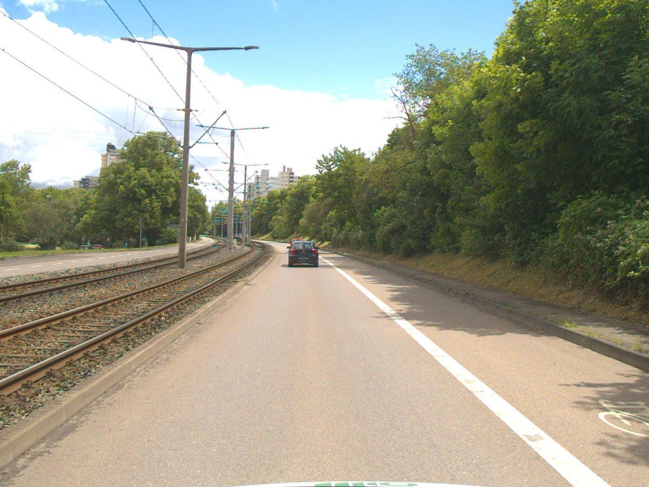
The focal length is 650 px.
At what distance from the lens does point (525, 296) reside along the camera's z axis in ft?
56.8

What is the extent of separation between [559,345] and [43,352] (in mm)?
7619

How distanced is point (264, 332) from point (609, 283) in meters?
7.23

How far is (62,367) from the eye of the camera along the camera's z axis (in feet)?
26.7

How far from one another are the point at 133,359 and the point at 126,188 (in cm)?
7093

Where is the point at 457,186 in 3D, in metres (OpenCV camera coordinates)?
(5.67, -2.34, 27.88)

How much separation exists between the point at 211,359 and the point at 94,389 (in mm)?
2461

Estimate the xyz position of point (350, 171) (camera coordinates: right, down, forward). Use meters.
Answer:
(2.80, -7.29, 70.02)

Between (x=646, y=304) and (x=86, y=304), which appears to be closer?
(x=646, y=304)

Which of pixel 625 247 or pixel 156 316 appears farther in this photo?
pixel 156 316

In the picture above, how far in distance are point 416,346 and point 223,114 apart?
2348 centimetres

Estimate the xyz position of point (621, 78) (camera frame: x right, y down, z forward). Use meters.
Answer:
(6.48, -3.43, 14.21)

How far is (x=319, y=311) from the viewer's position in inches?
569

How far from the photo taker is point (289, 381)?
284 inches

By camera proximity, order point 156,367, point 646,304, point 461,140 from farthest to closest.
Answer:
point 461,140
point 646,304
point 156,367

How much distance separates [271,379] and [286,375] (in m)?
0.21

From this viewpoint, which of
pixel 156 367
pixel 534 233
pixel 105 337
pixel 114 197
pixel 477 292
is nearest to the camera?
pixel 156 367

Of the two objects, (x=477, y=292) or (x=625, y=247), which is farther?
(x=477, y=292)

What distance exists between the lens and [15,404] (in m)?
6.33

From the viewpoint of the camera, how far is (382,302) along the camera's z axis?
16.7 meters

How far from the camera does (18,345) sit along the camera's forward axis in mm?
9786

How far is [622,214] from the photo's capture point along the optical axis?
548 inches

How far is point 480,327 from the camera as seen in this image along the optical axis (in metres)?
12.0
